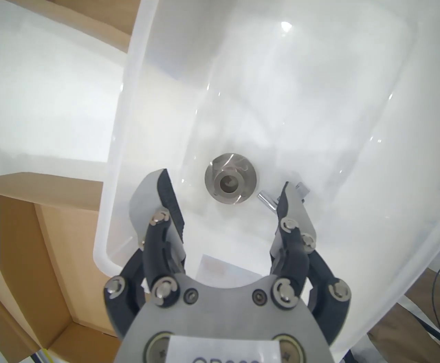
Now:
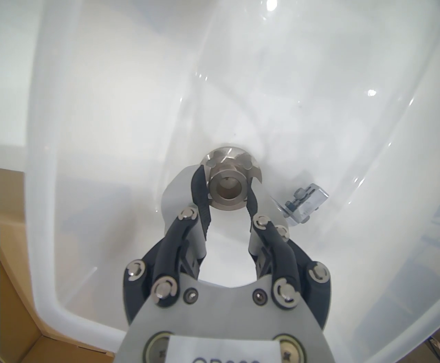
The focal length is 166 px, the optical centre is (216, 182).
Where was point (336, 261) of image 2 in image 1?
[334, 255]
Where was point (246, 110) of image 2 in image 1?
[241, 123]
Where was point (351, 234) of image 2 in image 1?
[345, 228]
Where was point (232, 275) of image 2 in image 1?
[238, 266]
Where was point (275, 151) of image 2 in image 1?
[267, 154]
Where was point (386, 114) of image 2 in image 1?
[363, 118]
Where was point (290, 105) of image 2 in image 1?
[276, 118]
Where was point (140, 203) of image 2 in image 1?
hidden
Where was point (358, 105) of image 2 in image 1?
[335, 113]
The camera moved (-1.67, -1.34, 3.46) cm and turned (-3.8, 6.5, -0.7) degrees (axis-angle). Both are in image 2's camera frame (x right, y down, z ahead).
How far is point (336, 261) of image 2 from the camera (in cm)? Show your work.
Same point in image 1: (334, 255)
Lens distortion: too large to triangulate
Depth by eye: about 18.1 cm
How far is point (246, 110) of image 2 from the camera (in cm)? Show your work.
Same point in image 1: (241, 123)
Lens distortion: small
Corrected for the turn = (241, 123) rotated by (3.8, -6.5, 0.7) degrees = (223, 111)
Disparity in x = 223 - 246 = -23 px
Pixels from centre = 223 - 216 = 7 px
Depth = (focal length * move right - pixels from centre * move ahead) / disparity = (166 * (-1.67) - 7 * 3.46) / (-23) = (-277.22 - 24.22) / (-23) = -301.44 / (-23) = 13.1 cm
